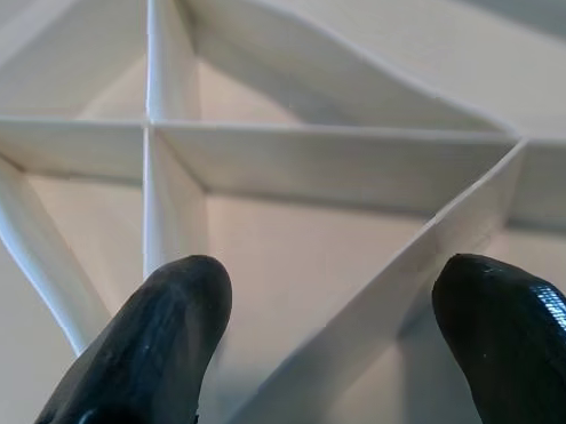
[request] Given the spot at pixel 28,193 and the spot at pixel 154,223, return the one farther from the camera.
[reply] the spot at pixel 28,193
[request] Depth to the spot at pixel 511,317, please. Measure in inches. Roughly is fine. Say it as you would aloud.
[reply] three inches
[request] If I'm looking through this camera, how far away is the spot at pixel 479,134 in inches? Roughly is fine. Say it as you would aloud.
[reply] four inches
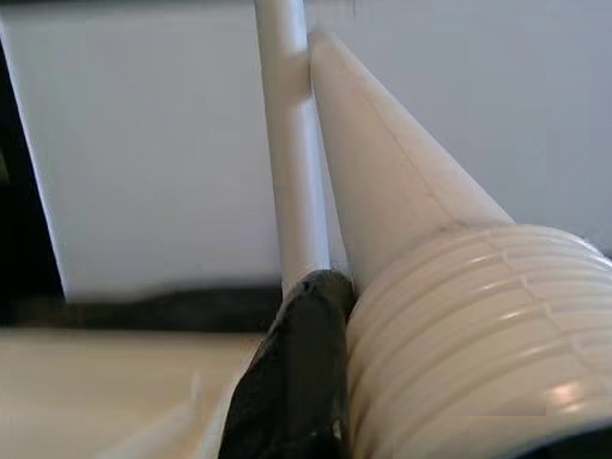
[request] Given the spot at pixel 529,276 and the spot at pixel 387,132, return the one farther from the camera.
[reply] the spot at pixel 387,132
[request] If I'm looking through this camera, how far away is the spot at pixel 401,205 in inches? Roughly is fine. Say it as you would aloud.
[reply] three inches
